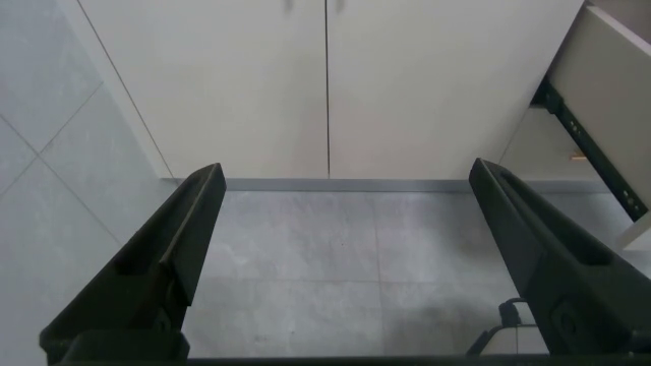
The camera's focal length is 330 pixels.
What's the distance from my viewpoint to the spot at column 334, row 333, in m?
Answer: Roughly 0.757 meters
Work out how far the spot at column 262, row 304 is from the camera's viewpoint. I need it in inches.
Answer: Roughly 31.6 inches
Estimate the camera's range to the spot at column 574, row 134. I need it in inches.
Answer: Roughly 23.4 inches
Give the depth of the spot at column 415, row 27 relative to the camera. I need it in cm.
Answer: Roughly 58.4 centimeters
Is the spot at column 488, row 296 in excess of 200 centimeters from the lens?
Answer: No
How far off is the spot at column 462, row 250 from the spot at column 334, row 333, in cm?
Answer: Roughly 40.6 centimeters
